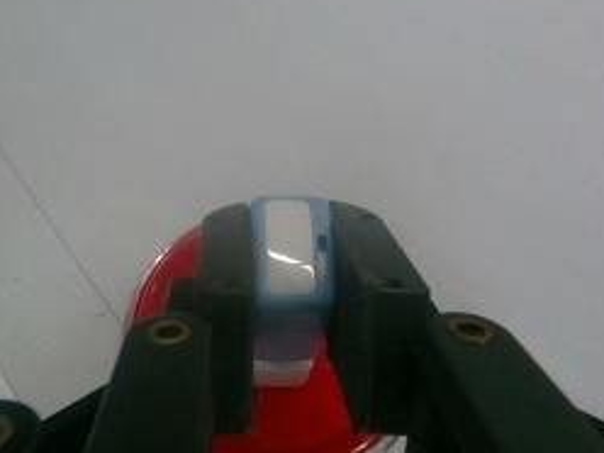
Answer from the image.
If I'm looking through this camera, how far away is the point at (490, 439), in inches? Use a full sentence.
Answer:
The depth of the point at (490, 439) is 2.2 inches.
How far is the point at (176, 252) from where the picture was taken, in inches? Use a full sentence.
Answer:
The image puts the point at (176, 252) at a depth of 5.8 inches.
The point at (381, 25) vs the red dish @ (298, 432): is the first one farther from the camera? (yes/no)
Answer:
Yes
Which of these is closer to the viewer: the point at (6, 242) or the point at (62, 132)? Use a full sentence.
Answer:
Looking at the point at (6, 242) and the point at (62, 132), what sits nearer the lens is the point at (6, 242).
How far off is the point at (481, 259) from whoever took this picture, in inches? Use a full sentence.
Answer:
The camera's distance to the point at (481, 259) comes out to 6.9 inches.
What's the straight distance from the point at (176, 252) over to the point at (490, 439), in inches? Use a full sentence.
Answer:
The real-world distance between the point at (176, 252) and the point at (490, 439) is approximately 4.2 inches.
